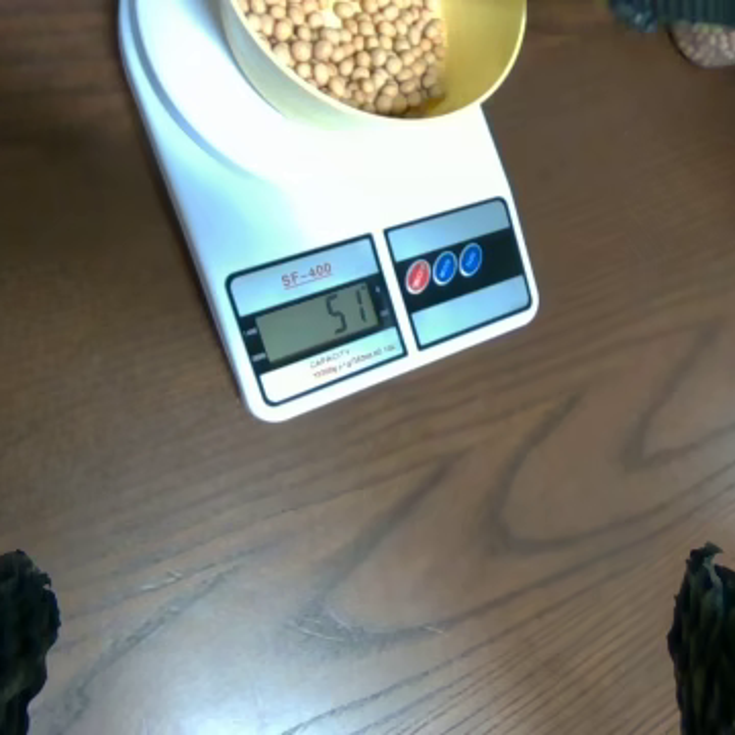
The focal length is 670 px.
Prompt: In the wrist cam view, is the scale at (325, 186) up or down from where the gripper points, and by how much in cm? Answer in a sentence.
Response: In the wrist camera image, the vertical offset of the scale at (325, 186) from the gripper's pointing line is 1.7 centimeters up.

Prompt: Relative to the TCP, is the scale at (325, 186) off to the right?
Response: no

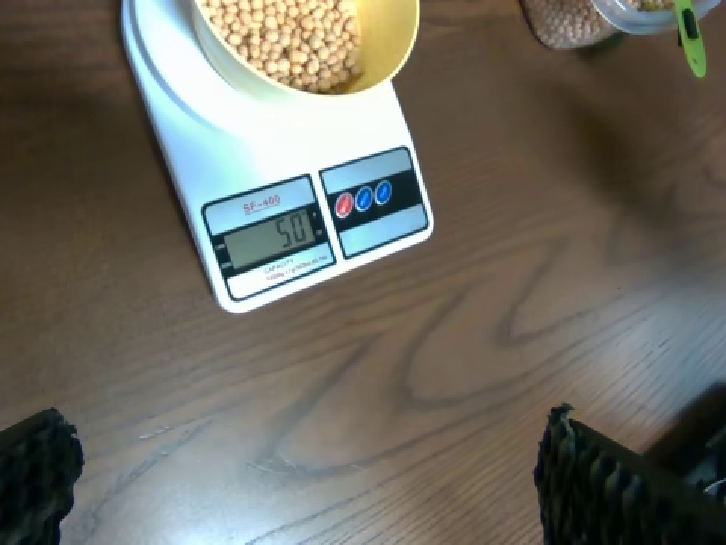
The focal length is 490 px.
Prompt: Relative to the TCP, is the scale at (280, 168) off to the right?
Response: no

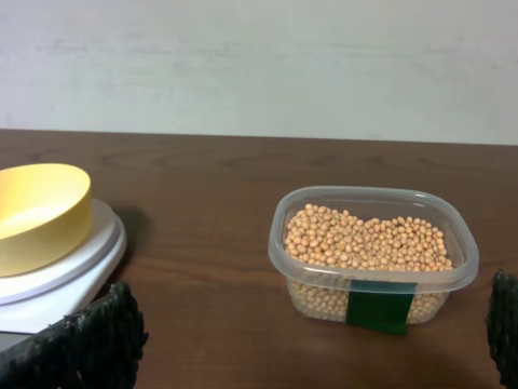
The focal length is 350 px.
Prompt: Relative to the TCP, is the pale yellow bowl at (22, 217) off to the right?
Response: no

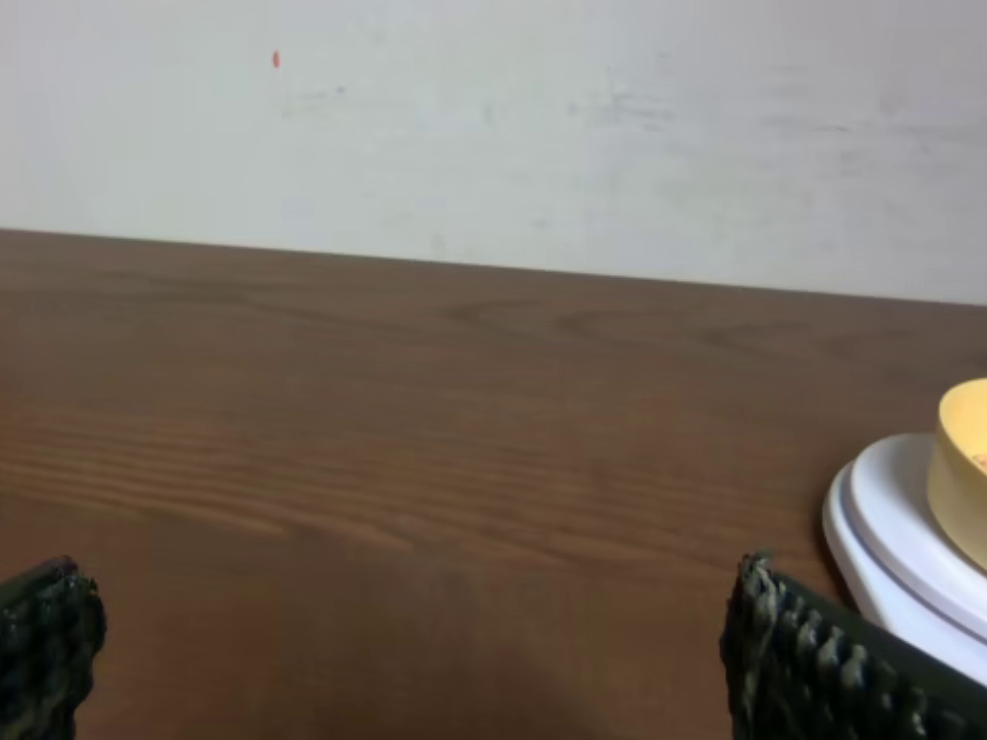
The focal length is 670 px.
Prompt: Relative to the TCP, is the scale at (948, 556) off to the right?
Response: yes

